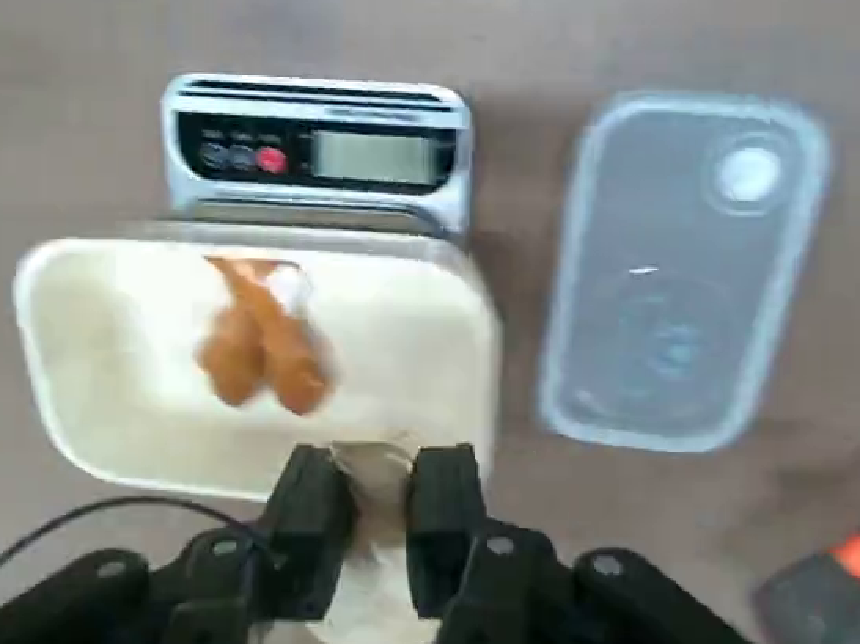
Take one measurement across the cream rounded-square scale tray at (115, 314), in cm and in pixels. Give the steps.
True size ≈ 20.0 cm
Edges: (27, 362), (497, 362)
Size in pixels = 497 - 27 = 470 px
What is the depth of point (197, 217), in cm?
30.2
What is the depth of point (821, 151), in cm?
27.9
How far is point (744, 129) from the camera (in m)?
0.28
